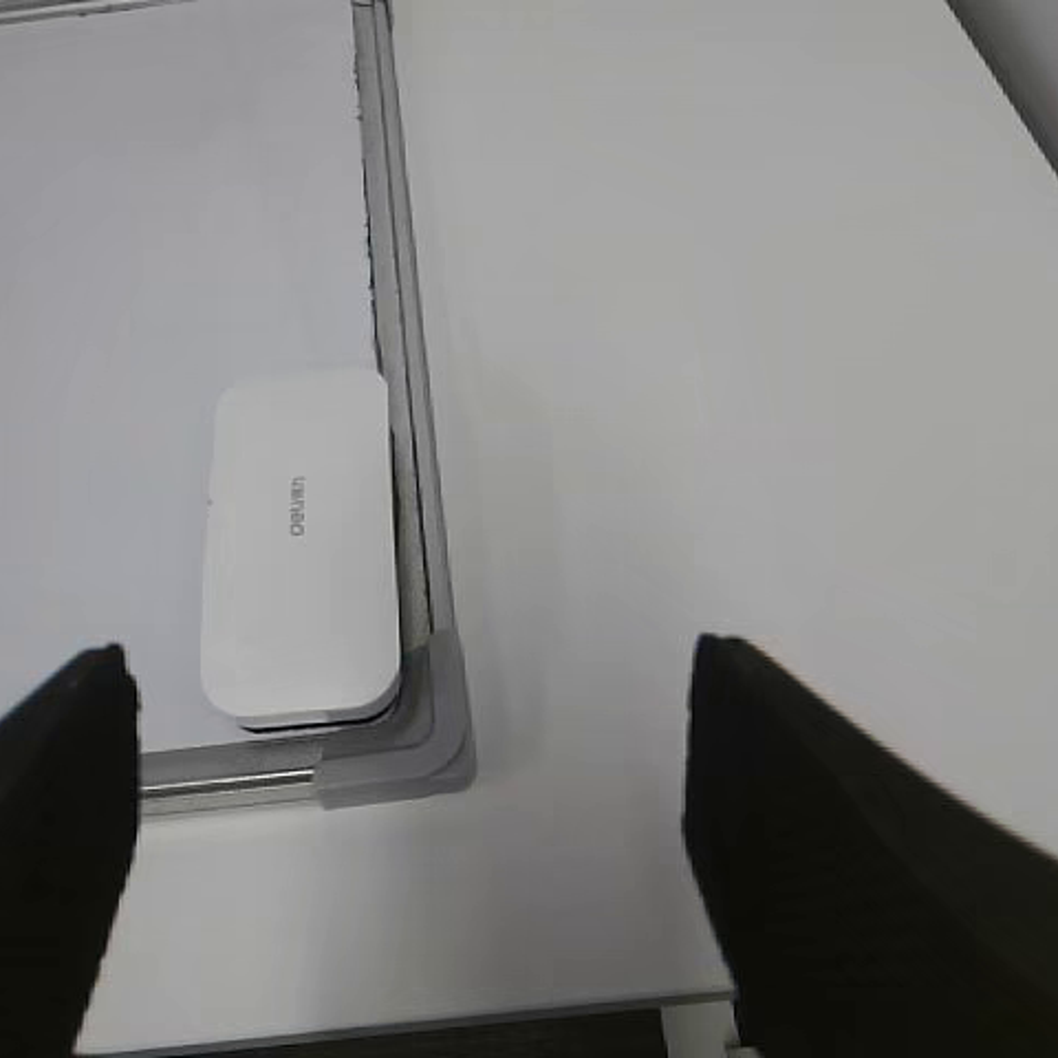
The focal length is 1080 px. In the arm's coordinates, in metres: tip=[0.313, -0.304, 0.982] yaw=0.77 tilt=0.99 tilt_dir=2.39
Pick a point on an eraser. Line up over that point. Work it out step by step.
Eraser: at (298, 549)
Where the gripper would land: (449, 987)
Offset right in the image ≈ -0.044 m
Offset up in the image ≈ 0.125 m
Image right, in the arm's axes = (cos(yaw), sin(yaw)) = (cos(0.77), sin(0.77)) = (0.718, 0.696)
Image up, in the arm's axes = (-sin(yaw), cos(yaw)) = (-0.696, 0.718)
Move = offset right × image right + offset up × image up = -0.044 × (0.718, 0.696) + 0.125 × (-0.696, 0.718) = (-0.119, 0.059) m
Goal = tip + move = (0.313, -0.304) + (-0.119, 0.059) = (0.194, -0.245) m
Distance to move = √((-0.119)² + 0.059²) = 0.133 m
Lined up before the move (within 0.02 m)? 0.133 ≥ 0.02, so no
